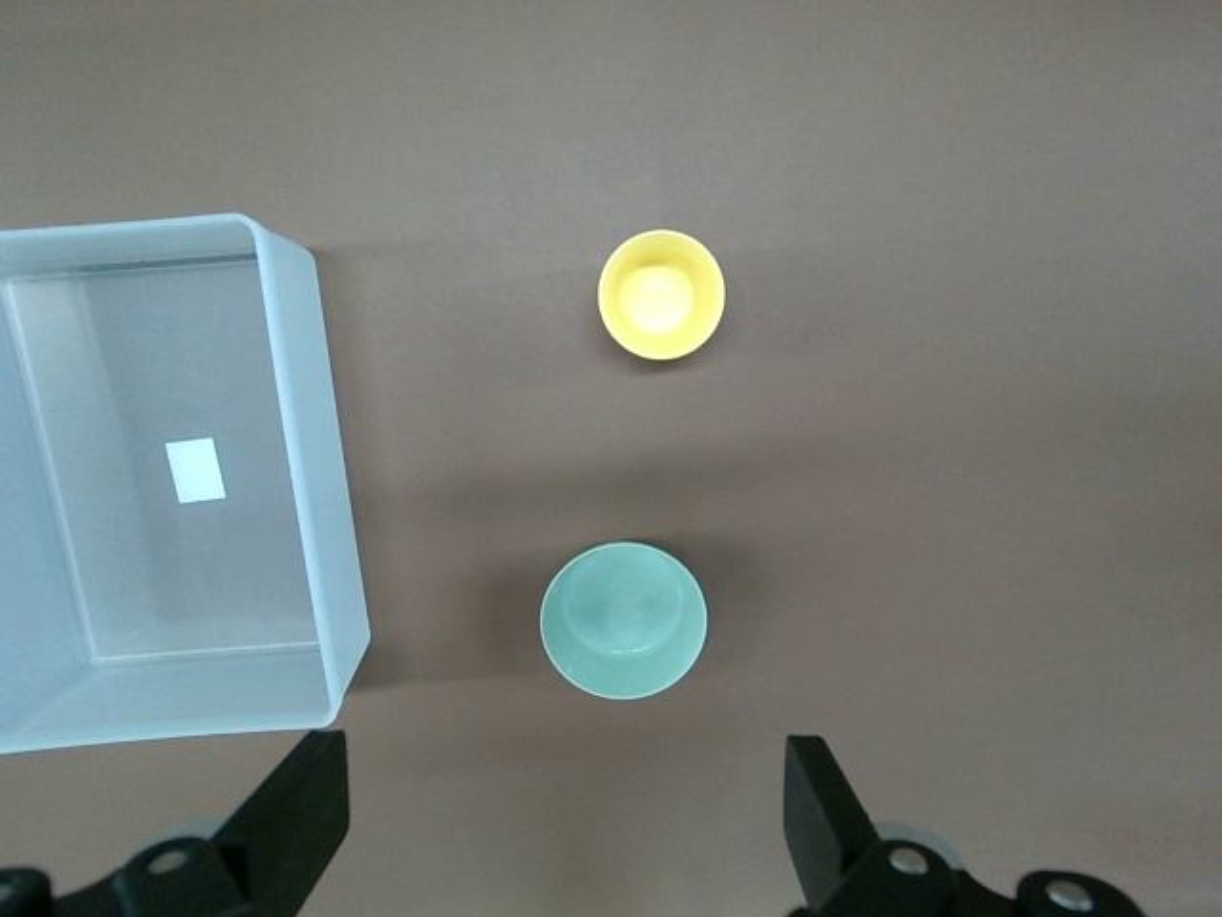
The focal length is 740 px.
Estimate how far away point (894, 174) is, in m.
0.509
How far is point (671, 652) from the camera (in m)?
0.567
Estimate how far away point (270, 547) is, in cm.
56.0
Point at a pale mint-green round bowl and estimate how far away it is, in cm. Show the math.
Pixel: (625, 612)
Edge pixels: (541, 620), (705, 620)
Size in the image = 705 − 541 = 164 px
Real size ≈ 12.3 cm
Depth = focal length × real size / size in the image = 740 × 12.3 / 164 = 55.5 cm
